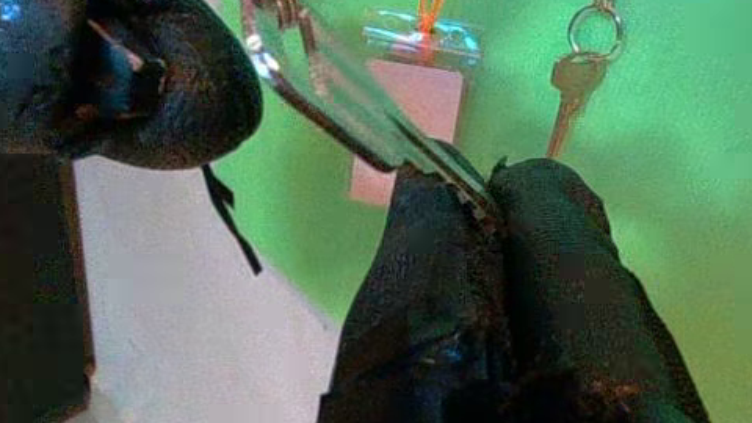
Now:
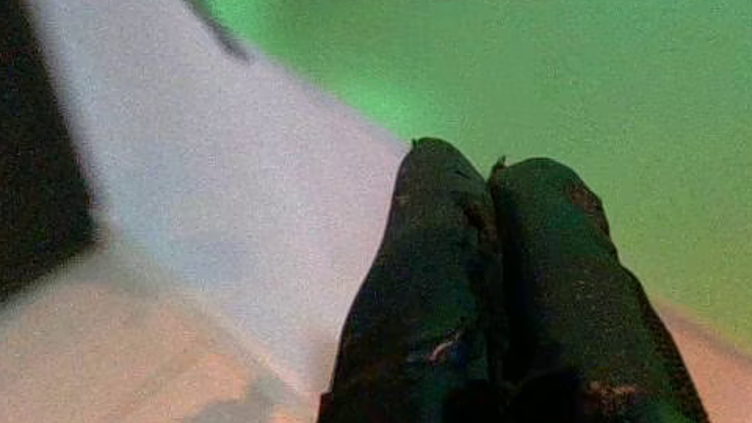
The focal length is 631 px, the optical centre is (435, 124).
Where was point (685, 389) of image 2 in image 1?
on the gripper
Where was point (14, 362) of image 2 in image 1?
out of view
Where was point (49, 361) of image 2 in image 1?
out of view
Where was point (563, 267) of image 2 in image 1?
on the gripper
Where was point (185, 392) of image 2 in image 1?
out of view
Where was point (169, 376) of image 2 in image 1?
out of view
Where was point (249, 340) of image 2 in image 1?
out of view
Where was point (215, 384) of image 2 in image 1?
out of view
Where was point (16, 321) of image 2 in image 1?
out of view
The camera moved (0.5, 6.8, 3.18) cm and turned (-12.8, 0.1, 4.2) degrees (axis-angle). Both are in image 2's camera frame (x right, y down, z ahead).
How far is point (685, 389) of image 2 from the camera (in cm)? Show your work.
Match in image 1: it moves with the camera, so can't triangulate
Estimated depth ≈ 6.0 cm
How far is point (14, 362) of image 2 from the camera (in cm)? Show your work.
Match in image 1: out of view, so can't triangulate
Estimated depth ≈ 80.8 cm
